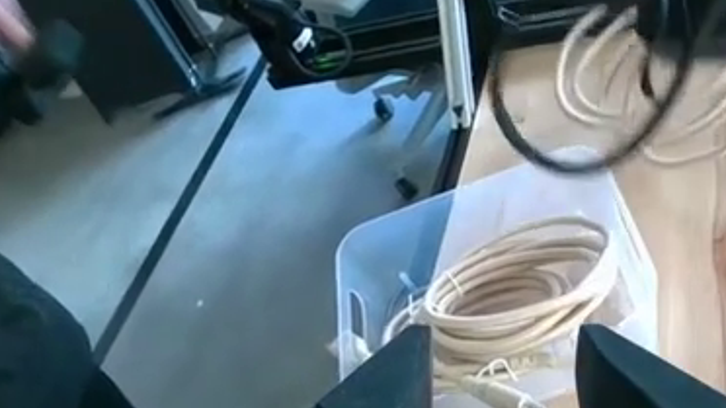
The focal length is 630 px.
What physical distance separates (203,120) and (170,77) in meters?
0.384

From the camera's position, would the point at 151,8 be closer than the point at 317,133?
No

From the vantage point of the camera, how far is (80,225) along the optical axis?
106.83 inches

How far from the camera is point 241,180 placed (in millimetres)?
2370

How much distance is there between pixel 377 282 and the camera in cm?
47.4

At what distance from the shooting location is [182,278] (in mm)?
2170

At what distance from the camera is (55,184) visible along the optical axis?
306.4 cm

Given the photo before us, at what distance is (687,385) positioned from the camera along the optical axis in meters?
0.074

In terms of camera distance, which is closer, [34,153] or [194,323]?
[194,323]

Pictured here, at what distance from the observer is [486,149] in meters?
0.578

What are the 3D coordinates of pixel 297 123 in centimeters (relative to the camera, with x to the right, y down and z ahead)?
(-23.2, -29.5, 243.5)

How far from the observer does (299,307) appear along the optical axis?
1820 millimetres

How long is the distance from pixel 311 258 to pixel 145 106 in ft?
5.375

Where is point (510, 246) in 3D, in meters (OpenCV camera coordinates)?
(0.106, 0.031, 0.441)

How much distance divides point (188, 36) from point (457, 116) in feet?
8.917

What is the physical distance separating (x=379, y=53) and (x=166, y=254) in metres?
1.738

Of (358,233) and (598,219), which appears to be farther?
(358,233)

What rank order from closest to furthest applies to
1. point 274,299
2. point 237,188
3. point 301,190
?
1. point 274,299
2. point 301,190
3. point 237,188

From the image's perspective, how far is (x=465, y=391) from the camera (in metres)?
0.328

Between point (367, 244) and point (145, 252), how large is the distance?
205.0cm

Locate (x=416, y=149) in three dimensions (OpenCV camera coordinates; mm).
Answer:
(177, -172, 2015)

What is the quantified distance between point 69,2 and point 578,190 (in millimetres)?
2965

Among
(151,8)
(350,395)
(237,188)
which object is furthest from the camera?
(151,8)
